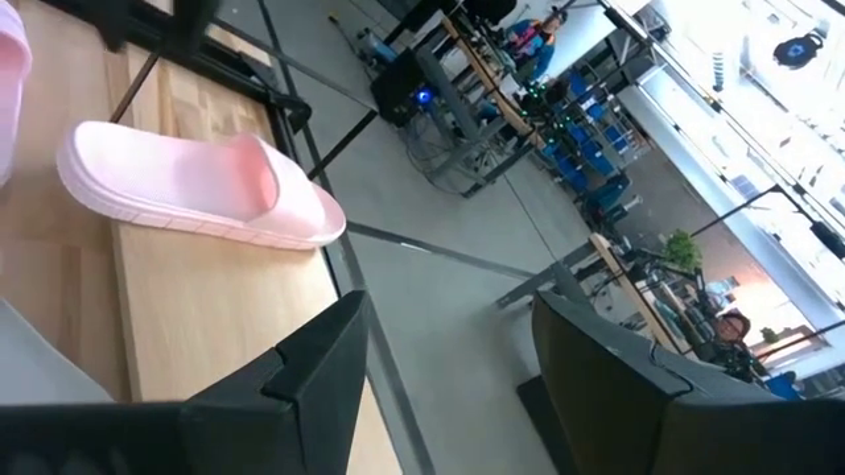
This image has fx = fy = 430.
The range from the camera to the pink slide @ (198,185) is 35.2 centimeters.
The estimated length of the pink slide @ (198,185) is 23.4 centimeters.
